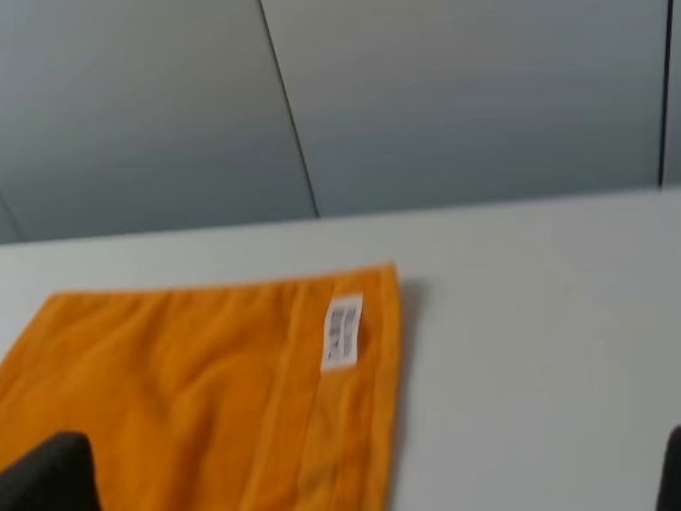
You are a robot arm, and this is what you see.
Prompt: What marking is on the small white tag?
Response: dark, illegible print

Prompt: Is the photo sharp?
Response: No, the photo is somewhat blurry.

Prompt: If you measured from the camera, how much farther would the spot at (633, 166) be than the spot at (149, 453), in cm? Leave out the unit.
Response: 23.9

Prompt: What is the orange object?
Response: It is a piece of fabric that looks like a towel or cloth.

